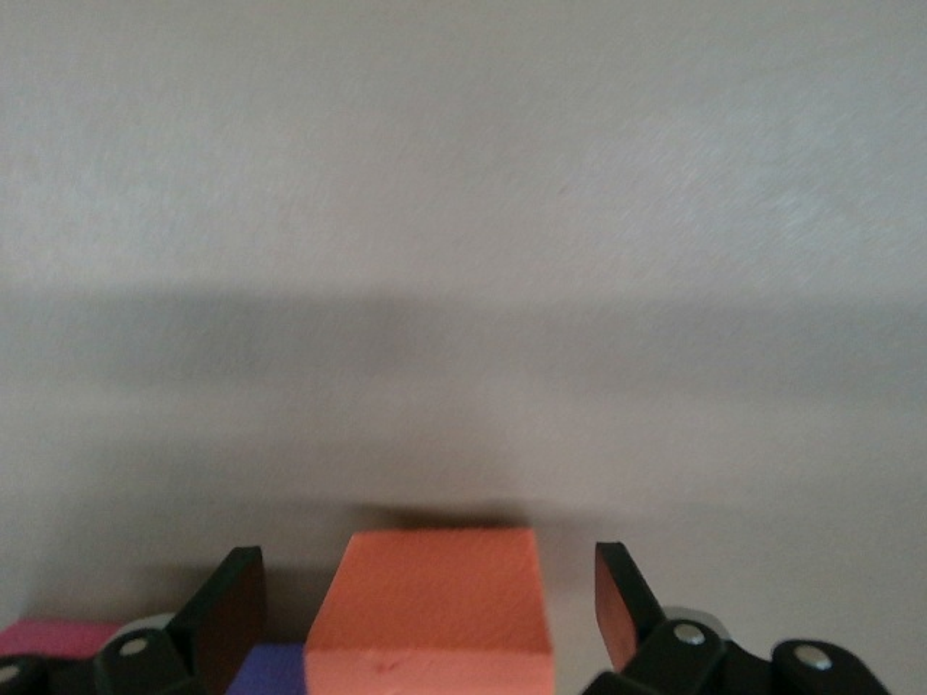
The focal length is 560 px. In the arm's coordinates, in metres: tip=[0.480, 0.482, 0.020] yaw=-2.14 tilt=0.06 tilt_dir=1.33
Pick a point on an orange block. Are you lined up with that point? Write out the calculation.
Orange block: pixel (432, 601)
Where the gripper would land: (429, 553)
Error right in the image: about 0.003 m
Error up in the image: about -0.003 m
Image right, in the arm's axes = (cos(yaw), sin(yaw)) = (cos(-2.14), sin(-2.14)) = (-0.539, -0.842)
Image up, in the arm's axes = (-sin(yaw), cos(yaw)) = (0.842, -0.539)
Move = error right * image right + error up * image up = 0.003 * (-0.539, -0.842) + (-0.003) * (0.842, -0.539) = (-0.004, -0.001) m
Goal = tip + move = (0.480, 0.482) + (-0.004, -0.001) = (0.476, 0.481) m
Distance to move = sqrt((-0.004)^2 + (-0.001)^2) = 0.004 m
Lined up (within 0.02 m)? 0.004 < 0.02, so yes
